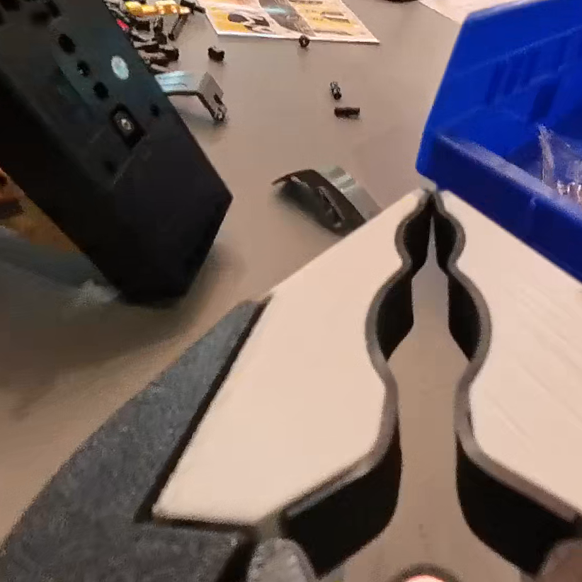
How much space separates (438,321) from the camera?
246 mm

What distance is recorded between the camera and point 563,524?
0.061 metres

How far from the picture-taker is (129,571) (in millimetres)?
67

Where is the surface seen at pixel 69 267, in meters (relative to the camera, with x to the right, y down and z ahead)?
(-0.080, -0.010, 0.250)

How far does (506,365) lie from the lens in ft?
0.261

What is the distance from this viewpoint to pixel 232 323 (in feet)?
0.321

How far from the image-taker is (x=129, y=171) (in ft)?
0.696

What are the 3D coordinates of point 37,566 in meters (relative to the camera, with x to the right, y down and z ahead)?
(-0.024, 0.028, 0.070)

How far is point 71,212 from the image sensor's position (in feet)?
0.682

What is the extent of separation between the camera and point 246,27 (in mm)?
426

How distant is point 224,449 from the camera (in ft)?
0.255
